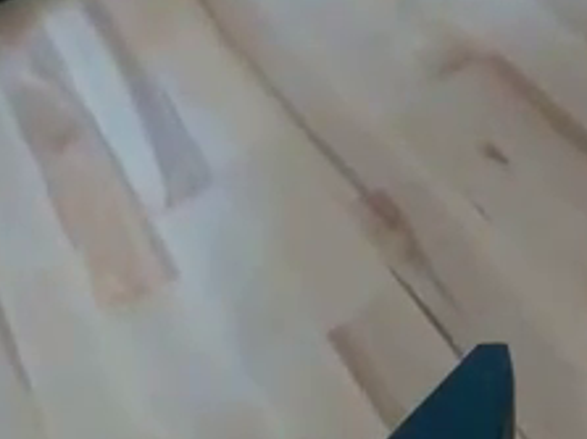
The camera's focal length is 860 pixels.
Operator: Taking depth into account, what's the distance between the spot at 177,385 and the spot at 261,3?
1. 11.5 inches
2. 19.8 inches
Robot: 1
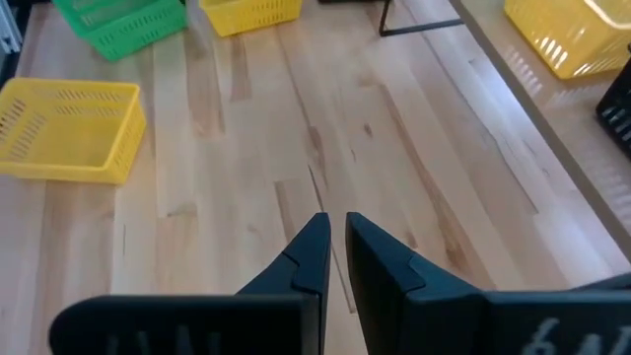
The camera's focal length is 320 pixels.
Operator: Taking depth into account, what's the distance between the spot at 600,31 and the spot at 429,247?
1. 8.7 inches
2. 14.0 inches
3. 22.4 inches
Robot: 1
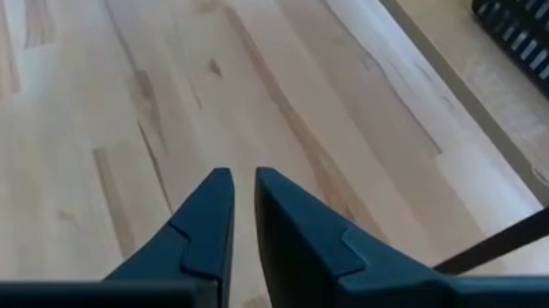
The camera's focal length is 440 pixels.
Operator: Taking depth into account, what's the distance between the spot at 106,259 and the spot at 545,266?
1. 12.9 inches
2. 25.4 inches
3. 49.9 inches
Robot: 1
